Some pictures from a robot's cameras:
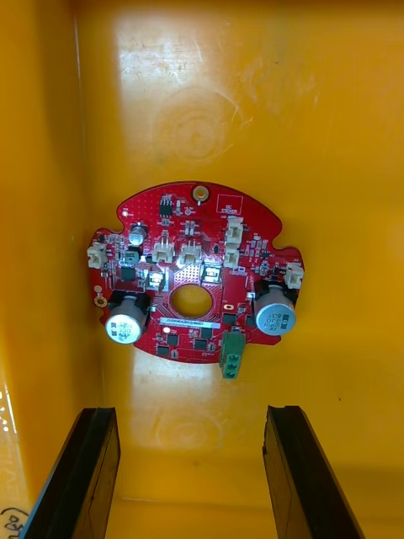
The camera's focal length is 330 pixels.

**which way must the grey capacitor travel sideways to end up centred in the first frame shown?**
left

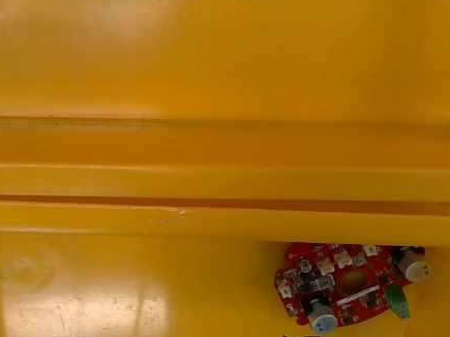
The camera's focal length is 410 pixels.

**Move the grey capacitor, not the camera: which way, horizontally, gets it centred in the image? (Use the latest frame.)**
left

